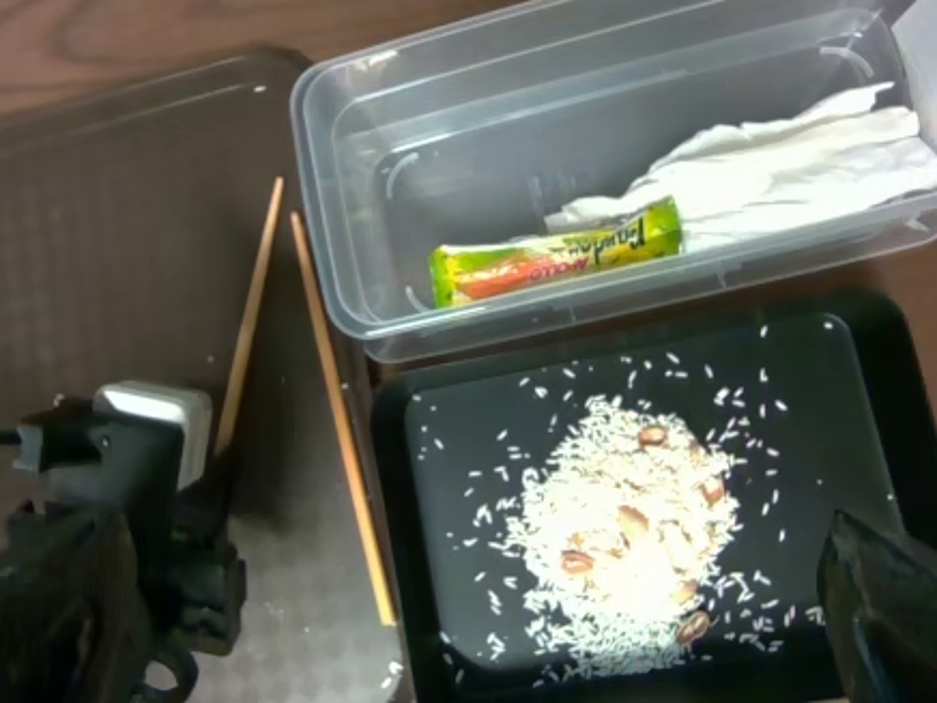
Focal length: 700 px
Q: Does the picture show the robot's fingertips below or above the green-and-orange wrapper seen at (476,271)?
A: below
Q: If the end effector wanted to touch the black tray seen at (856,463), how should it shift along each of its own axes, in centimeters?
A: right: 20.0, down: 14.9 and forward: 22.4
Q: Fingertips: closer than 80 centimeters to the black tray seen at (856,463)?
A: yep
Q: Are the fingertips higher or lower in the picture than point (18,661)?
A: higher
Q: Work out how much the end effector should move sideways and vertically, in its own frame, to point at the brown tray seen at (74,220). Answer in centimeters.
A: left: 25.1 and down: 5.8
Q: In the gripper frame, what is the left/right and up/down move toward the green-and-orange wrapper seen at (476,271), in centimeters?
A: right: 0.3 and down: 6.3
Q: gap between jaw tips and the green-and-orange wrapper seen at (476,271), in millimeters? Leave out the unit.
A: 282
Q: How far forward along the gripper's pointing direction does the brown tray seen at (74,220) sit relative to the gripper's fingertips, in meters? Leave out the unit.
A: 0.351
